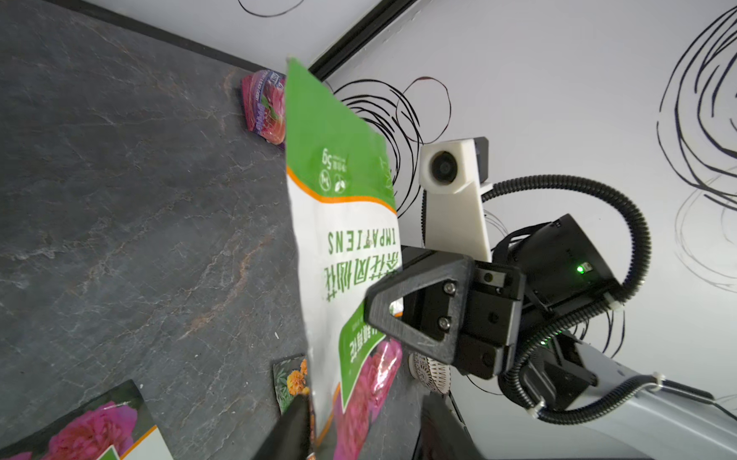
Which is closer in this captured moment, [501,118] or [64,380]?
[64,380]

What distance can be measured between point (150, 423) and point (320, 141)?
0.869 ft

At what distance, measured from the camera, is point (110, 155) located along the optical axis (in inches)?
10.60

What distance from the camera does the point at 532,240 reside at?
0.777 feet

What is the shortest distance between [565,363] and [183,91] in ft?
1.685

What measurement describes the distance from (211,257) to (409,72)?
1.691ft

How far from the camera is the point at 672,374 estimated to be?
20.79 inches

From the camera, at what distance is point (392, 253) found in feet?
0.498

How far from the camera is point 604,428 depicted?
259 mm

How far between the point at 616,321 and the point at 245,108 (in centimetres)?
76.2

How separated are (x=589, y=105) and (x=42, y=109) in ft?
2.363

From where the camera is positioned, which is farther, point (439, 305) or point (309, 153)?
point (439, 305)

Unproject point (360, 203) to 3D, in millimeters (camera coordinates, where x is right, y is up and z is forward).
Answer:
(-4, 11, 122)

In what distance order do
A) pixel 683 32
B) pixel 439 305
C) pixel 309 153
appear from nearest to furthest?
1. pixel 309 153
2. pixel 439 305
3. pixel 683 32

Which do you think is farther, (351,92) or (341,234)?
(351,92)

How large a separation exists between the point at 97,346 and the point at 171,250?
0.098 meters

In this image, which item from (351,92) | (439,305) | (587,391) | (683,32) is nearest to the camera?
(439,305)

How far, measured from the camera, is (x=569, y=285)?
0.709 ft

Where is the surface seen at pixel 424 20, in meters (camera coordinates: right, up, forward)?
(0.110, 0.388, 0.573)

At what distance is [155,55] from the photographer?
0.351 metres

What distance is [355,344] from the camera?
0.367 ft

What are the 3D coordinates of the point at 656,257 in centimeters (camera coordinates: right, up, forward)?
(51.1, -4.6, 50.5)

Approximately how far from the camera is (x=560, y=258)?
0.217 meters
